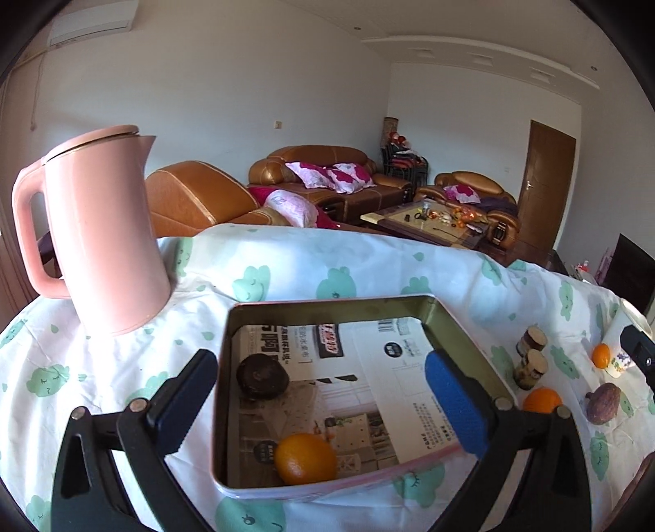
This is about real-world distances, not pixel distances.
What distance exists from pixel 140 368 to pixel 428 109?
480.8 cm

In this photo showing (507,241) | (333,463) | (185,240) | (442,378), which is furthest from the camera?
(507,241)

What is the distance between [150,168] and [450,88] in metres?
4.503

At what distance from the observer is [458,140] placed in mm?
3238

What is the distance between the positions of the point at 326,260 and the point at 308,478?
0.220 m

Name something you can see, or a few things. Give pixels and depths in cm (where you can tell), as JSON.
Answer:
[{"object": "orange", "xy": [305, 458], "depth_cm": 11.3}, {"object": "pink kettle", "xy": [102, 229]}, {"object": "tin tray", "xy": [229, 327]}, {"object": "dark brown fruit", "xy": [262, 376], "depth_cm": 16.9}]

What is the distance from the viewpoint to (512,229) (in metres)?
2.467

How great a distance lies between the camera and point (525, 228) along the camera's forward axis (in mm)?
3085

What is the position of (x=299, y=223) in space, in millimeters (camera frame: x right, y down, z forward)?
(-102, -285, 1243)

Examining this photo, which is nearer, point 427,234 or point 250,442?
point 250,442

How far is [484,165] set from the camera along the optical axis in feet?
10.288

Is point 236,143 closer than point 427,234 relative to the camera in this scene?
No

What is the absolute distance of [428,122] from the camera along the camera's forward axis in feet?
11.187

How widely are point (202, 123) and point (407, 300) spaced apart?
2.423 meters

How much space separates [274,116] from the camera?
2.304 m

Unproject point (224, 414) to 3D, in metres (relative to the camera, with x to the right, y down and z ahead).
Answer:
(-0.066, 0.093, 0.146)

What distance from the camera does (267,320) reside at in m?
0.220

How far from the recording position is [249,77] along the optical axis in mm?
1849
